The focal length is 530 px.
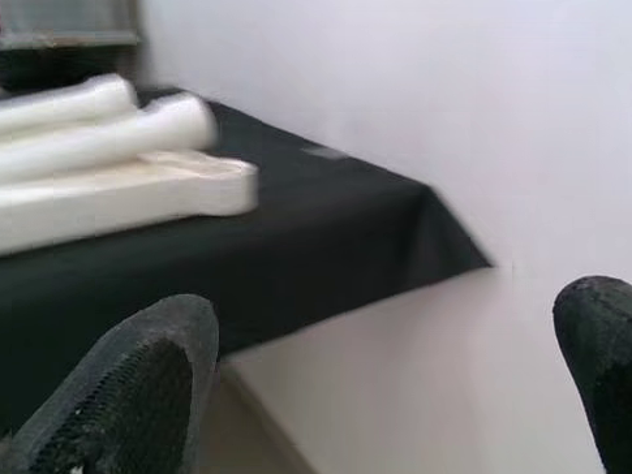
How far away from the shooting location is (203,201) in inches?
16.34

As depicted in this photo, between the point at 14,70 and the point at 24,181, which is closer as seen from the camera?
the point at 24,181

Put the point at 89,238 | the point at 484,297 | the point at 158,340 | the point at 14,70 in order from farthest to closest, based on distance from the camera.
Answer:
1. the point at 14,70
2. the point at 484,297
3. the point at 89,238
4. the point at 158,340

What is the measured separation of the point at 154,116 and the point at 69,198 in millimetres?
111

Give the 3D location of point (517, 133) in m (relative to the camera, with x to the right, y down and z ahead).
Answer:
(0.165, -0.084, 0.429)

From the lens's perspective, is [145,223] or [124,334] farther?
[145,223]

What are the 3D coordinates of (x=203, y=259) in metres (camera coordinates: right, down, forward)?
(-0.078, 0.016, 0.377)

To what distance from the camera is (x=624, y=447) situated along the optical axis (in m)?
0.075

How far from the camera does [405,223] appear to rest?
456 millimetres

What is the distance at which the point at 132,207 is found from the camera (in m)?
0.398

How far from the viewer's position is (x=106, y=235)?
38.7 centimetres

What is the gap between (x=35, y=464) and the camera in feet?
0.197

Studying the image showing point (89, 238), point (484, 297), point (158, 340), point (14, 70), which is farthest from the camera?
point (14, 70)

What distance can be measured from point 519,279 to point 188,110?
0.320 meters

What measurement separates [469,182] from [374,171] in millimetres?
92

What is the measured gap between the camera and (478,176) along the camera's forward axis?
1.559 ft

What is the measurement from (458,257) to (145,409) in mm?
426

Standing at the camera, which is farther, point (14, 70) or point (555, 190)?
point (14, 70)

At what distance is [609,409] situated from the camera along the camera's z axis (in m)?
0.079

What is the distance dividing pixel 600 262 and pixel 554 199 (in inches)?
2.33

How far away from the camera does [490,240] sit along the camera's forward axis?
18.73 inches

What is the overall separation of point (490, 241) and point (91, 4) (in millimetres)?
947

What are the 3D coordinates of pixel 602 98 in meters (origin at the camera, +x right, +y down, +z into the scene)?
(0.200, -0.097, 0.364)
